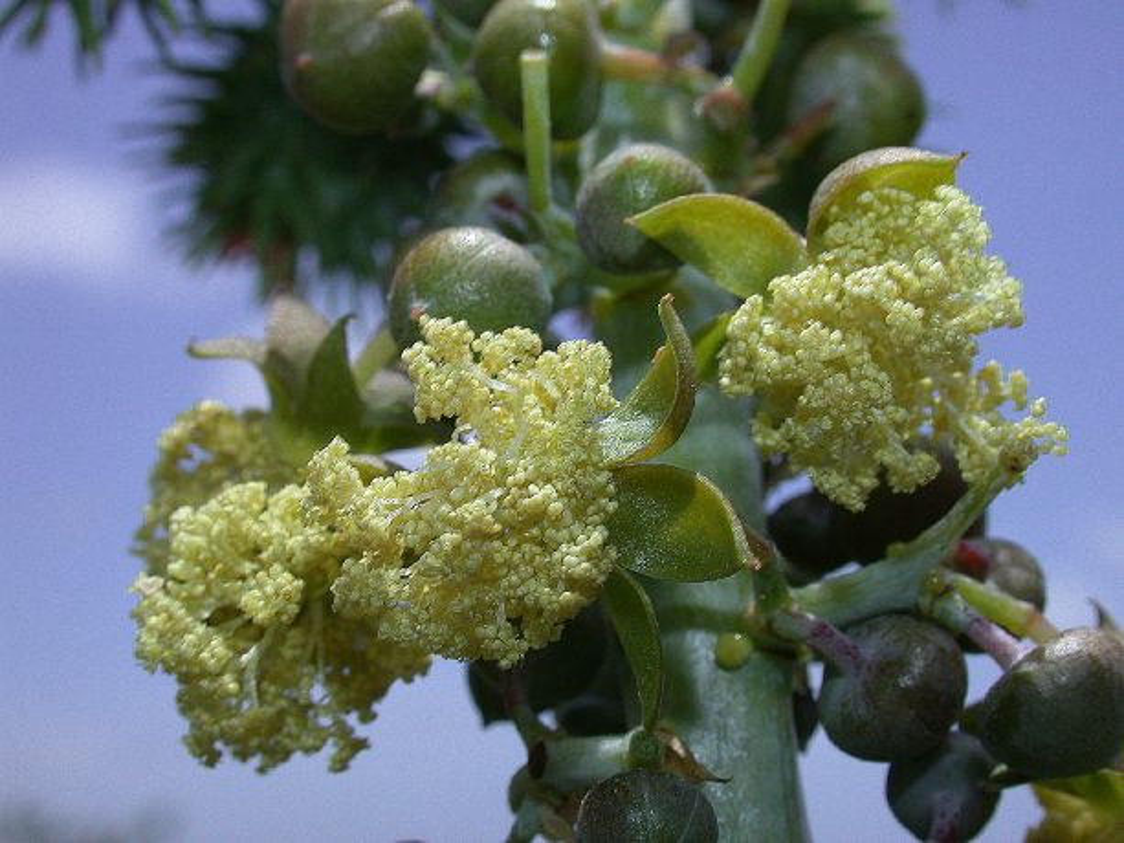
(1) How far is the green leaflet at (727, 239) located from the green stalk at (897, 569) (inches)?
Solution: About 0.8 inches.
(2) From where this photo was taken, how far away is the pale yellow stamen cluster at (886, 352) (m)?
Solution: Estimated at 0.111 meters.
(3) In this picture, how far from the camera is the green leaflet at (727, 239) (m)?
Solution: It's 0.114 meters away.
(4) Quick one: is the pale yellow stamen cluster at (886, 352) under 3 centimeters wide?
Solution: Yes.
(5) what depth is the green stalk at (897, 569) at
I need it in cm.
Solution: The green stalk at (897, 569) sits about 11.5 centimeters away.
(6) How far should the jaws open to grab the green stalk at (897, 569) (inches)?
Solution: Maybe 0.1 inches.
